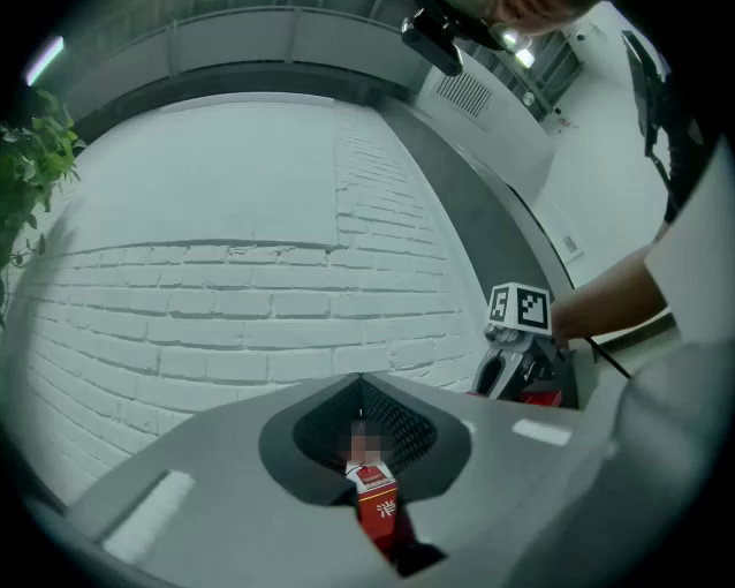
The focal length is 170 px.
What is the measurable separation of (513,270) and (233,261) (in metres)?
0.77

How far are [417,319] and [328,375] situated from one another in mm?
240

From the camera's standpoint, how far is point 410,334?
0.39 meters

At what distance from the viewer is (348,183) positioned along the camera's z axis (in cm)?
57.1

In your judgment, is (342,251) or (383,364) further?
(342,251)

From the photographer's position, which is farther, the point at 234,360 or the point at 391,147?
the point at 391,147

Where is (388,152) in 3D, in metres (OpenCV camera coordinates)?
(0.124, -0.833, 0.853)

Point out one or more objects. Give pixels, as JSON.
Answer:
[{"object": "box", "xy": [379, 506]}]

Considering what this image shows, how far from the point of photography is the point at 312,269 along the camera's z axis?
37.9 centimetres

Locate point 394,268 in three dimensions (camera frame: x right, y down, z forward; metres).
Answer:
(0.073, -0.071, 0.464)

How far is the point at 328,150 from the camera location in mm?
645

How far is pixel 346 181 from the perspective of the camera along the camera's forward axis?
1.881ft

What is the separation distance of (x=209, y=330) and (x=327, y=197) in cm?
47.1

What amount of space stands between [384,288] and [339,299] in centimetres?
11.6

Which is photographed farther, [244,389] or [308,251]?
[308,251]

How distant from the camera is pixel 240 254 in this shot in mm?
337

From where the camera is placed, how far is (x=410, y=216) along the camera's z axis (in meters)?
0.61

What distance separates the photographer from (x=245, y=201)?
15.32 inches
